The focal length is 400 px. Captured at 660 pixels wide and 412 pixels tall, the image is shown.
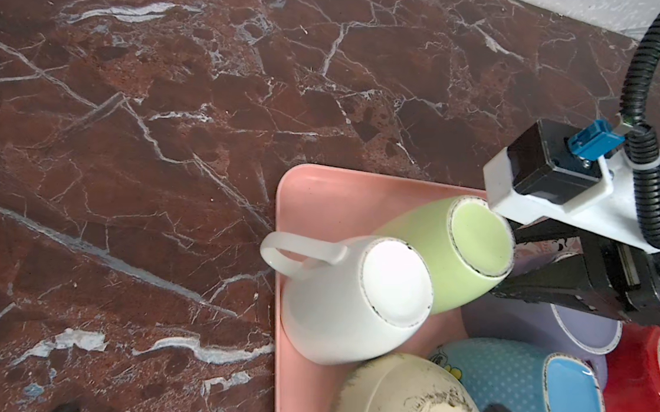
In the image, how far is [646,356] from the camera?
0.347 m

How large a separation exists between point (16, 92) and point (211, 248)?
0.637 ft

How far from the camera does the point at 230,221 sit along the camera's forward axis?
0.327 meters

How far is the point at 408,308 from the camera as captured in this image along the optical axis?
0.244 meters

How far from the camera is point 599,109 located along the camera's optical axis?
2.017 feet

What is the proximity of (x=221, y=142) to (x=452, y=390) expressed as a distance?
0.253 metres

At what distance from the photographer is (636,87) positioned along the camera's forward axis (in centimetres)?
19.7

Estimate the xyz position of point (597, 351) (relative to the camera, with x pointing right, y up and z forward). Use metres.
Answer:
(0.194, -0.100, 0.318)

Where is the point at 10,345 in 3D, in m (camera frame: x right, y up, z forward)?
(-0.208, -0.084, 0.235)

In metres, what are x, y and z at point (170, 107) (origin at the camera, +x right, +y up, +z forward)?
(-0.144, 0.082, 0.339)

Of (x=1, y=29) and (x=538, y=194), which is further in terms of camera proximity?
(x=1, y=29)

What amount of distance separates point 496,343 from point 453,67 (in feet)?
1.078

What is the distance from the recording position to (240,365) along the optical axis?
0.292 m

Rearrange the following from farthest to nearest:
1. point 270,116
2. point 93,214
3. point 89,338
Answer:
1. point 270,116
2. point 93,214
3. point 89,338

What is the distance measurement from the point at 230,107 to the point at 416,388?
0.266 meters

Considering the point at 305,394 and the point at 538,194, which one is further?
the point at 305,394

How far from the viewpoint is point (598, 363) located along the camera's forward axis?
323mm

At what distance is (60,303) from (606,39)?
833 millimetres

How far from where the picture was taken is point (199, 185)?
325mm

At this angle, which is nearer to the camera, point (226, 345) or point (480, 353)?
point (226, 345)

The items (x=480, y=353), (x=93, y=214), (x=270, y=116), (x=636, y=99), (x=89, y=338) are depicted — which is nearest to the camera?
(x=636, y=99)

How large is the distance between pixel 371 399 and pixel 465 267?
0.102 meters

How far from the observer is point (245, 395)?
0.286m
